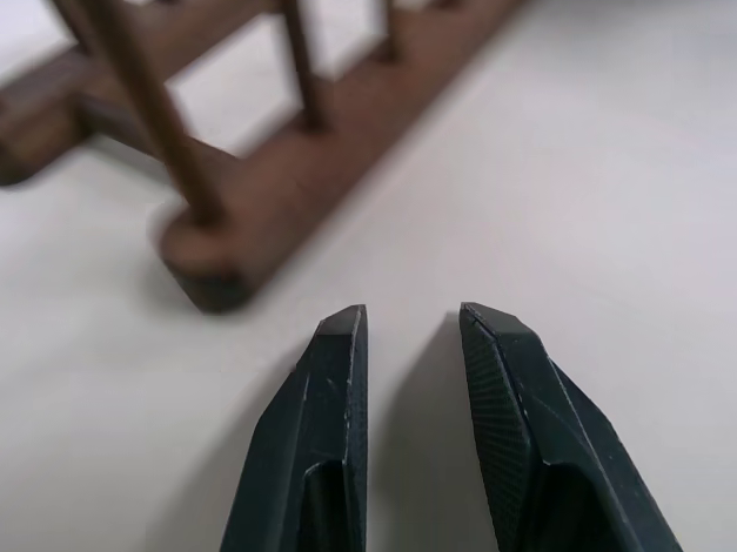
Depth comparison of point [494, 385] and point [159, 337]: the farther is point [159, 337].
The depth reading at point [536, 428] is 62 millimeters.
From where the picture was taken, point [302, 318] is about 115 millimeters away.
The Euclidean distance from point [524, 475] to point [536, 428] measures 6 millimeters.
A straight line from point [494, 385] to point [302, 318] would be 55 millimeters long.
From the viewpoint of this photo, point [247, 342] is 113 millimeters away.
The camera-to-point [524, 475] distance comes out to 62 millimeters.
